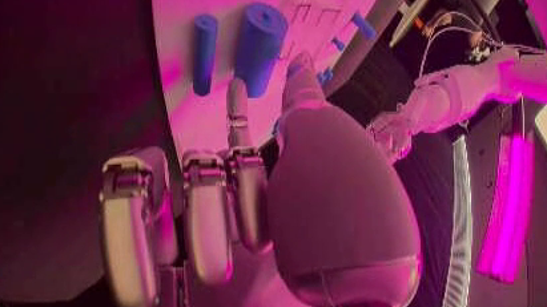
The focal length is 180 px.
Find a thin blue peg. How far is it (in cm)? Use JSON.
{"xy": [205, 53], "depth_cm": 10.3}
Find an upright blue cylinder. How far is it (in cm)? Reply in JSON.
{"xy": [258, 47], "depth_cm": 12.0}
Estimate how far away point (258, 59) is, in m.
0.128
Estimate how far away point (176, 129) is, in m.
0.154
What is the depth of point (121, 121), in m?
0.103
